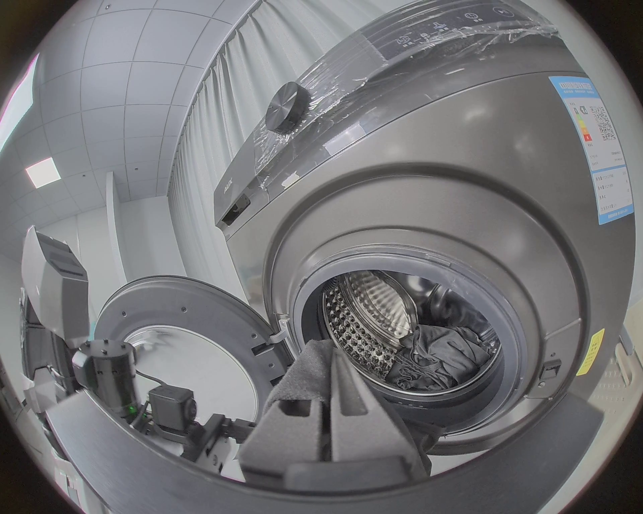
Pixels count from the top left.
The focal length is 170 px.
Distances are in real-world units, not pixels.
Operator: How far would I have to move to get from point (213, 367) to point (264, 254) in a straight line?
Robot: About 22.9 cm
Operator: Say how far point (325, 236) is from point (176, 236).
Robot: About 482.3 cm
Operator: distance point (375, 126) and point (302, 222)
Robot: About 13.1 cm
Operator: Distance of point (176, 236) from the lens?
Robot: About 343.2 cm
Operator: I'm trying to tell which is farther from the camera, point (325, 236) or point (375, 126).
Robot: Point (325, 236)
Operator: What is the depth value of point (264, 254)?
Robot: About 27.0 cm
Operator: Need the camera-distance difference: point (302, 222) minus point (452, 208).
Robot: About 10.0 cm
